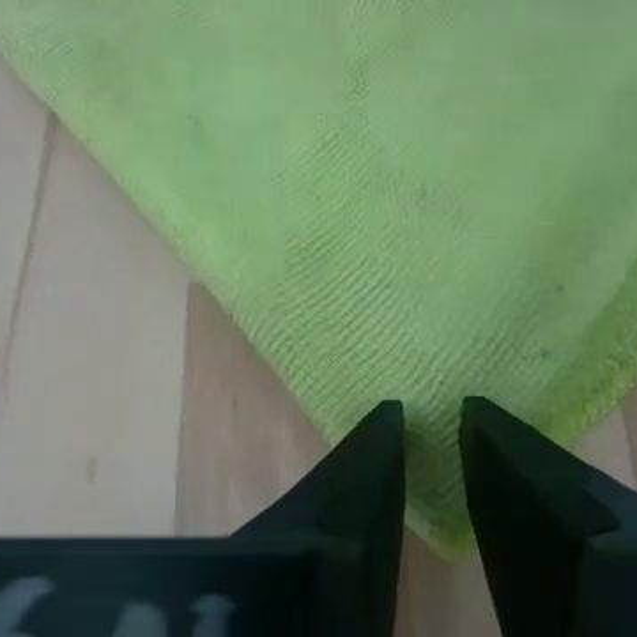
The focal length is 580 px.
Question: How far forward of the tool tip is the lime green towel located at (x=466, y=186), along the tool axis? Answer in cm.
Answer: 3

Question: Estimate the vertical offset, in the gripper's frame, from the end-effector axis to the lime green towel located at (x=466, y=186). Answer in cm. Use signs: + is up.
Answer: 4

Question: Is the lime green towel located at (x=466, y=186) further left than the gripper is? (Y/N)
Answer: N

